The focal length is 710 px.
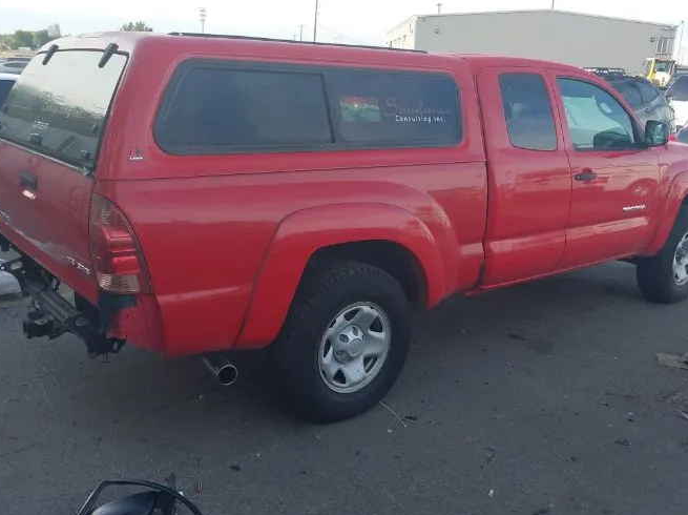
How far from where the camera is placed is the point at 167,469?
3.42 meters

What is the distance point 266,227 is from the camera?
3300 mm

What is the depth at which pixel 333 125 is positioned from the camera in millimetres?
3665

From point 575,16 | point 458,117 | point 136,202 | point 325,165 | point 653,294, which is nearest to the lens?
point 136,202

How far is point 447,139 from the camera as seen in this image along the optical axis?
163 inches

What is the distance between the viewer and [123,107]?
3047mm

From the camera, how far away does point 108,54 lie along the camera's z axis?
10.9ft

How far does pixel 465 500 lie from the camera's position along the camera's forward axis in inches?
129

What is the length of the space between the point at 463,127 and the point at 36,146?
2.37m

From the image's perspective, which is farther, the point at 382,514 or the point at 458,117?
the point at 458,117

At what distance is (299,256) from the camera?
342cm

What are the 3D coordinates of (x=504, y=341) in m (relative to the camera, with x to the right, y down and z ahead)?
(1.17, 0.60, 5.20)

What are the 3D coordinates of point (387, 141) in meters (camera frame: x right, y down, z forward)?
(0.23, -0.63, 3.87)

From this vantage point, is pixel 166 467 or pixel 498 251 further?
pixel 498 251

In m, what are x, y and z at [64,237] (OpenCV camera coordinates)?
(-1.31, -0.10, 3.34)

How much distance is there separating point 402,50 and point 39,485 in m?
3.00

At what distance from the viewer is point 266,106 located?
343 centimetres

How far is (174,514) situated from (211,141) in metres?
1.63

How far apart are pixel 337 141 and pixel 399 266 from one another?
2.79 feet

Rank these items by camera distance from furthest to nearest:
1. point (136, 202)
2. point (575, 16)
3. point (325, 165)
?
point (575, 16)
point (325, 165)
point (136, 202)

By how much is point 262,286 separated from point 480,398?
167cm

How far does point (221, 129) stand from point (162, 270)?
704 millimetres

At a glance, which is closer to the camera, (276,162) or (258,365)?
(276,162)
